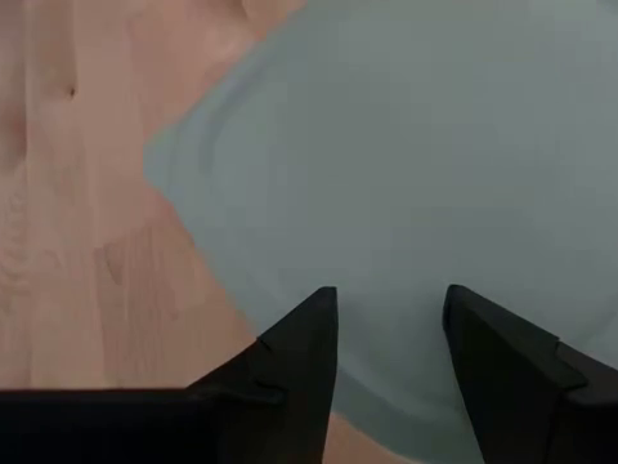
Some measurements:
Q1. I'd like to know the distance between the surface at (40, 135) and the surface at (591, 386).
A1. 32.9 cm

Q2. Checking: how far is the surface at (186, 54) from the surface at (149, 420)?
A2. 27.6 cm

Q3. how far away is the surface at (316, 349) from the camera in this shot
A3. 7.6 cm

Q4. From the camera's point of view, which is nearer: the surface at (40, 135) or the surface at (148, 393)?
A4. The surface at (148, 393)

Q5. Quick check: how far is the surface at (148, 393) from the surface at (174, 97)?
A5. 25.3 cm

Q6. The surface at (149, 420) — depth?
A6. 3.7 cm

